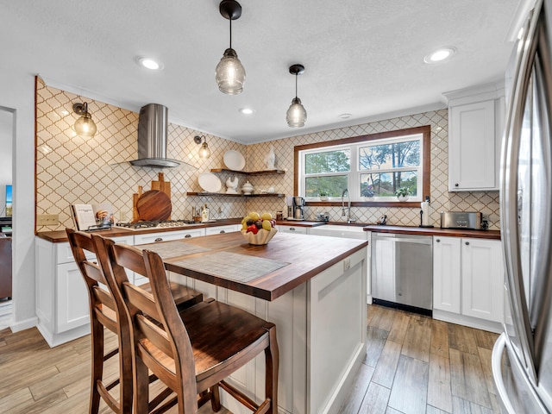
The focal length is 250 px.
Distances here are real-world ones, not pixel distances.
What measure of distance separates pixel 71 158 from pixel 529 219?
3446mm

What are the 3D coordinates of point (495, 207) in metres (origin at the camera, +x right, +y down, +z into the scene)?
(2.40, 0.00, 2.69)

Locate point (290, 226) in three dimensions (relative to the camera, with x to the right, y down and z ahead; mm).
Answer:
(207, 282, 3572)

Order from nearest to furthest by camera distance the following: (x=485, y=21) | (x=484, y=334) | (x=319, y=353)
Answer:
(x=319, y=353)
(x=485, y=21)
(x=484, y=334)

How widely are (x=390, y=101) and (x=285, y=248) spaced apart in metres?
2.35

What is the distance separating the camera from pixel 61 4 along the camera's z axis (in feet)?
4.85

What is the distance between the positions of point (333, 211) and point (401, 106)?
1683mm

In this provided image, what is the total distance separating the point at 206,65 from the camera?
2143 millimetres

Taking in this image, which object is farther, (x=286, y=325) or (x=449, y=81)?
(x=449, y=81)

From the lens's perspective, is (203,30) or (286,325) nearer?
(286,325)

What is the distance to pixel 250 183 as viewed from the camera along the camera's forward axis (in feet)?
15.8

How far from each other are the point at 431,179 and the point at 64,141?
4177 millimetres

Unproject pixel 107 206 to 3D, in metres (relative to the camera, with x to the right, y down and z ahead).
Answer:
(-1.87, 0.00, 2.72)

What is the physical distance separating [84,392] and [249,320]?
135 cm

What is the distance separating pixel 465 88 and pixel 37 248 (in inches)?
178

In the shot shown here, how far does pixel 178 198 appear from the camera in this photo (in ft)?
12.0

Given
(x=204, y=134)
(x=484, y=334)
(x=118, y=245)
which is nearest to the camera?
(x=118, y=245)

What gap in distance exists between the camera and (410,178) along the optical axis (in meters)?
3.30

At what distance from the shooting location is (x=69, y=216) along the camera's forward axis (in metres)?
2.58

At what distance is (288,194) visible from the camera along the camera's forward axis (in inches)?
169

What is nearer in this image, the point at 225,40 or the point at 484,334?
the point at 225,40

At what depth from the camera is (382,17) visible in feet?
5.17

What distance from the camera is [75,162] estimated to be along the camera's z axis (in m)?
2.62
